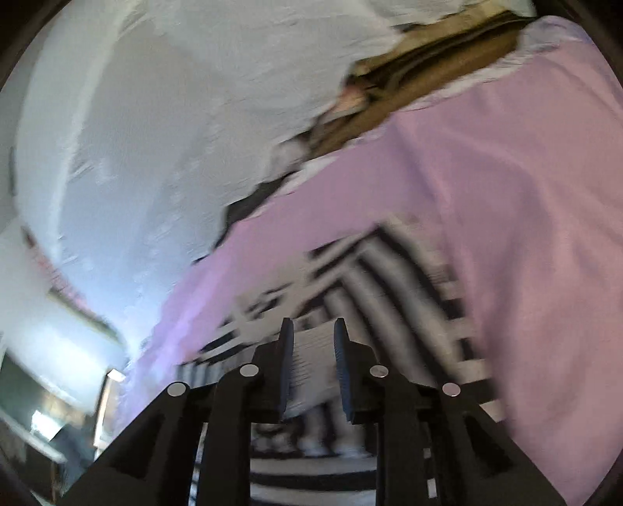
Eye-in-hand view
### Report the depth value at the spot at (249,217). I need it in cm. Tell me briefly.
47.4cm.

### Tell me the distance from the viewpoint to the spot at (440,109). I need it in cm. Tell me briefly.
Around 19.9cm.

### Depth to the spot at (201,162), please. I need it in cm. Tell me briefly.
Estimated at 48.3cm.

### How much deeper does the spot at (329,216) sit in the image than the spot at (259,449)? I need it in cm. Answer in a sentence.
The spot at (329,216) sits 10.7cm further back.

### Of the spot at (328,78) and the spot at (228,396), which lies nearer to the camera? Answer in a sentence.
The nearer one is the spot at (228,396).

